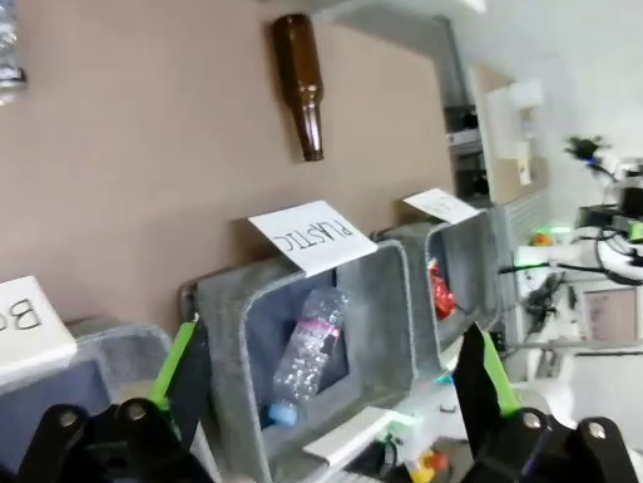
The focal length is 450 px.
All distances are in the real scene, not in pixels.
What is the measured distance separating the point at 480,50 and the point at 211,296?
3385 mm

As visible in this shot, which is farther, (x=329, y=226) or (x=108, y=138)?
(x=329, y=226)

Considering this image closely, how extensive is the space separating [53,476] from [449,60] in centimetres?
352.9

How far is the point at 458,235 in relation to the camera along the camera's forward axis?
884 millimetres

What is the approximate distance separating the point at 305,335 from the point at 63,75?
386 mm

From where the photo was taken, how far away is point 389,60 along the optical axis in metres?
0.799

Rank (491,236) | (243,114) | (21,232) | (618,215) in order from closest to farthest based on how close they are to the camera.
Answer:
1. (21,232)
2. (243,114)
3. (618,215)
4. (491,236)

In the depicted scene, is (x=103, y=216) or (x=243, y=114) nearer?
(x=103, y=216)

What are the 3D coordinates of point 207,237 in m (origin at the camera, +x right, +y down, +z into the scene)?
(-0.121, -0.004, 0.474)

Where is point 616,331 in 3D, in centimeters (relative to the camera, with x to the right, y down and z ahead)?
(179.6, 55.8, 233.3)

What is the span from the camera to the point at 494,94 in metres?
1.781

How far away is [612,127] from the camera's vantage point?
2.648 meters

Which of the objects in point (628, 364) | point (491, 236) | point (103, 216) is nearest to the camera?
point (103, 216)

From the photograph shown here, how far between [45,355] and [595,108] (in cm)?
337.8

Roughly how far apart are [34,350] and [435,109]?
881 millimetres

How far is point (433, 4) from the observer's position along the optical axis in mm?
2880

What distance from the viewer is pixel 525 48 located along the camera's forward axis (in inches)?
114.74

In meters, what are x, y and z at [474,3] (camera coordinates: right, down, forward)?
(0.504, -0.765, 1.279)

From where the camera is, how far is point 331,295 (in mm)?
599

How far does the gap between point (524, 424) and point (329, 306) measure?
48.5 centimetres

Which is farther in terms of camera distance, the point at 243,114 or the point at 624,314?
the point at 624,314

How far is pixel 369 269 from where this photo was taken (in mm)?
613

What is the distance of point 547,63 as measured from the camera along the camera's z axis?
2845 millimetres
